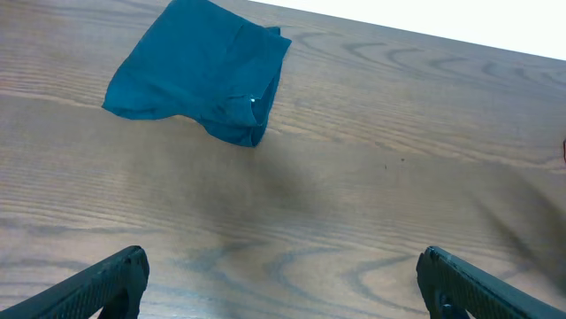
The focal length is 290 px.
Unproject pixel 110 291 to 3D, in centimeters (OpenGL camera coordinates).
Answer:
(-4.6, -3.5, -7.5)

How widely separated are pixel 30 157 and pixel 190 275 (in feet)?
0.944

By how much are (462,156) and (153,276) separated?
0.542 meters

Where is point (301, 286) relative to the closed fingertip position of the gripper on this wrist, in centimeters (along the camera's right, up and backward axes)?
(2.2, -13.4, -28.5)

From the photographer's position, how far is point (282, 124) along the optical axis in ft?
1.635

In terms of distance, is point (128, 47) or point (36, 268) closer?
point (36, 268)

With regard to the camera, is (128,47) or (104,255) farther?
(128,47)

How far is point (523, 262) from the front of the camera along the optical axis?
1.458 ft

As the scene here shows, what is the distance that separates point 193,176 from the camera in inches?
16.88

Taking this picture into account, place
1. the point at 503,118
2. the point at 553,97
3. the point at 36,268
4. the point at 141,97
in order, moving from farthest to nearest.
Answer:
the point at 553,97 > the point at 503,118 > the point at 141,97 > the point at 36,268

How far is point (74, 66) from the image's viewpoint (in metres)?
0.490

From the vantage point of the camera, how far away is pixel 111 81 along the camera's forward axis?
0.441 meters

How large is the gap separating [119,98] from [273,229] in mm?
303

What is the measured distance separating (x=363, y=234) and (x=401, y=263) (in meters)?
0.068

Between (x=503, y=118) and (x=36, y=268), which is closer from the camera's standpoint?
(x=36, y=268)

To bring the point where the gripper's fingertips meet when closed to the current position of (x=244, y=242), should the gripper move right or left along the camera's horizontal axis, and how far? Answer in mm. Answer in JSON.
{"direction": "left", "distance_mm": 55}

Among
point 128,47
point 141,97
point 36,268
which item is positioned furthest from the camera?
point 128,47

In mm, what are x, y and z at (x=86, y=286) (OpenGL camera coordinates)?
(-46, -29, -66)

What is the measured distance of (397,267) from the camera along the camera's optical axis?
412mm

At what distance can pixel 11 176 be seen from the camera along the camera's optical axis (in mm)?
388

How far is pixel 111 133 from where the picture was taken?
442 mm

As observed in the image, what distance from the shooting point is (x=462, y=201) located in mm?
481

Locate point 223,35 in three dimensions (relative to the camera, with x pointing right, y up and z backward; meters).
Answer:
(-0.112, 0.225, -0.516)

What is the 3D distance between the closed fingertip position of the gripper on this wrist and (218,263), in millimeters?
313

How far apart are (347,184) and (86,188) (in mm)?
383

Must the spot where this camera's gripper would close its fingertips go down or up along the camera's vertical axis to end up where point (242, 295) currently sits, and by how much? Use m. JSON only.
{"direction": "down", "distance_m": 0.139}

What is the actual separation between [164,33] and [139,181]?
0.260m
